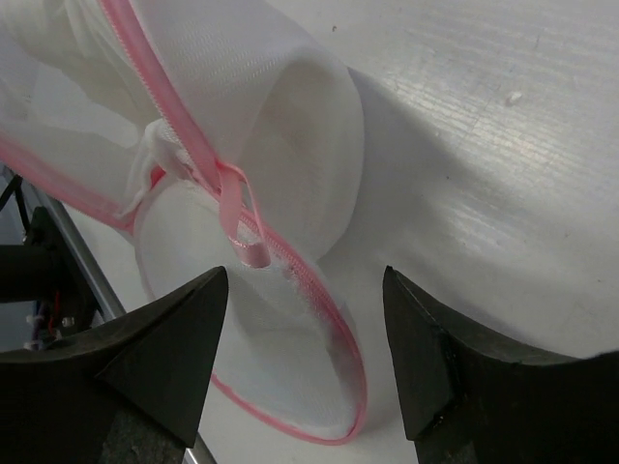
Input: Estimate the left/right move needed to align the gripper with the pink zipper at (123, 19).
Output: left 4.7 centimeters
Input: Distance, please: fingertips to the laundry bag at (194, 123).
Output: ~6.9 centimeters
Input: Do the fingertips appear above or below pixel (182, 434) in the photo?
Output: above
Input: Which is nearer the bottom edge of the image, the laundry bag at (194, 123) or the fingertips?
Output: the fingertips
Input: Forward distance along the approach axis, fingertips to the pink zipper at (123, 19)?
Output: ~2.7 centimeters
